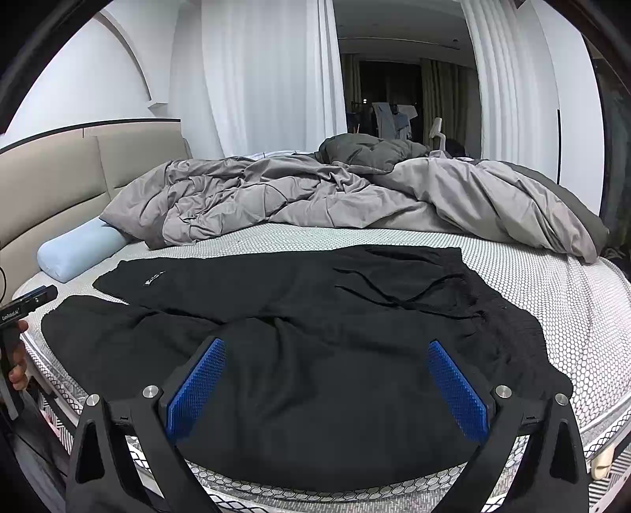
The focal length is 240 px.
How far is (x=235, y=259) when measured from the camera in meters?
0.500

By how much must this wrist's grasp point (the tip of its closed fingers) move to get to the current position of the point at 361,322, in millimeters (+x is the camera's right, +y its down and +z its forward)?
(41, 23, 137)

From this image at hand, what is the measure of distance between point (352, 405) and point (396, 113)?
4654 mm

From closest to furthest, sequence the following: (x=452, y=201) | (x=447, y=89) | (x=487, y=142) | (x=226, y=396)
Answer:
1. (x=226, y=396)
2. (x=452, y=201)
3. (x=487, y=142)
4. (x=447, y=89)

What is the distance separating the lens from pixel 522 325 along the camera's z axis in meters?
0.205

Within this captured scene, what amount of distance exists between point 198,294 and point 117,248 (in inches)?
31.08

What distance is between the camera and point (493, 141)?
4.847ft

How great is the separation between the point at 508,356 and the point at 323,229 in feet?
1.921

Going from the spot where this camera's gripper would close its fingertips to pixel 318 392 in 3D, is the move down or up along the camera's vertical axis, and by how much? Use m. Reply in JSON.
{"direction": "down", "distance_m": 0.064}

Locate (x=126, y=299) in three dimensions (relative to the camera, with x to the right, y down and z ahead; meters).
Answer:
(-0.403, 0.061, 0.373)

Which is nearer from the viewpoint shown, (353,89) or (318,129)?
(318,129)

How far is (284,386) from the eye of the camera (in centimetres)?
18.7

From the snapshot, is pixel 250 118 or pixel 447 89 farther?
pixel 447 89

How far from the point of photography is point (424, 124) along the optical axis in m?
3.728

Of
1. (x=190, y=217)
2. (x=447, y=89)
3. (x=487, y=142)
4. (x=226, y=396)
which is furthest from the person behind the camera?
(x=447, y=89)

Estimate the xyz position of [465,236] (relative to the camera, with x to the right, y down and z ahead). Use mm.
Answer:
(366, -87, 554)

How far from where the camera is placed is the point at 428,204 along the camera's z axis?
61.2cm

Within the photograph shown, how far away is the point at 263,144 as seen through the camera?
2018 mm

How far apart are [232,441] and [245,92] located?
100.35 inches

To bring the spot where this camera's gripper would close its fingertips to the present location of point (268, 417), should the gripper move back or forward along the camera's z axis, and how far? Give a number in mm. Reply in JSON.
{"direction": "forward", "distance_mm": 32}

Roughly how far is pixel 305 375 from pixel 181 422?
14.8 centimetres

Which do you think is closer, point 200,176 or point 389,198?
point 389,198

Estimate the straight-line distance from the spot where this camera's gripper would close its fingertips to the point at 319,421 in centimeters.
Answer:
8.3

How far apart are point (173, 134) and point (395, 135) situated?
3.463m

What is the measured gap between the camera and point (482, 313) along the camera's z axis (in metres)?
0.243

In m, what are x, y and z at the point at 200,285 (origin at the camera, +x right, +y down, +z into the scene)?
(-0.224, 0.028, 0.400)

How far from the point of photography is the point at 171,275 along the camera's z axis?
1.494 ft
